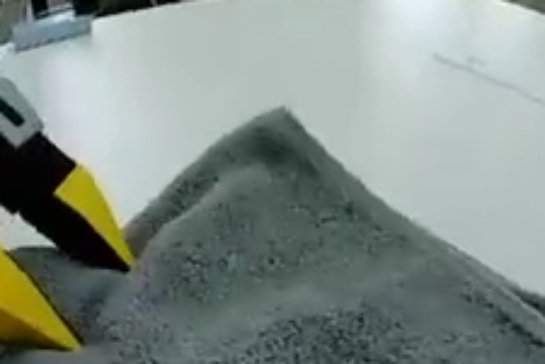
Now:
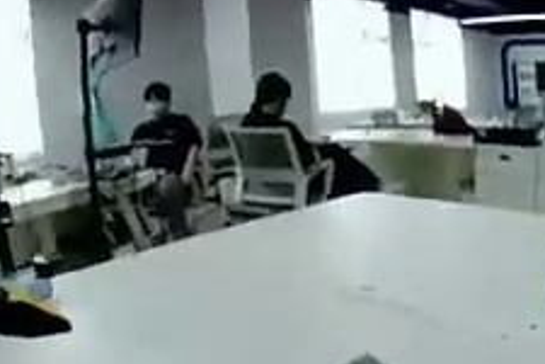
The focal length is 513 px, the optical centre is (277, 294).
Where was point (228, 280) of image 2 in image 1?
[304, 28]
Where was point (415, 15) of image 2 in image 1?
out of view
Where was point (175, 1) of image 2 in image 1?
out of view
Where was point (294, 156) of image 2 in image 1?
out of view
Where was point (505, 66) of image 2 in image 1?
out of view
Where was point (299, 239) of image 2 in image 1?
[382, 7]
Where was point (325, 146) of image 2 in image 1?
out of view
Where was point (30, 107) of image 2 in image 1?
out of view
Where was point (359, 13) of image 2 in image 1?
out of view
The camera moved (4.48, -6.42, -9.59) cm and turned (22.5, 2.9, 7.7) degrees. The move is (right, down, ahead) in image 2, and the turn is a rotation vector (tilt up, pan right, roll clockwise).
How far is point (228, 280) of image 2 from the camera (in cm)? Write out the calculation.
In image 1: (304, 28)
Lens distortion: too large to triangulate
Depth by eye: about 76.4 cm
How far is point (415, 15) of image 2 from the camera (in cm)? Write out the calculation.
In image 1: out of view, so can't triangulate
Depth by eye: about 559.7 cm
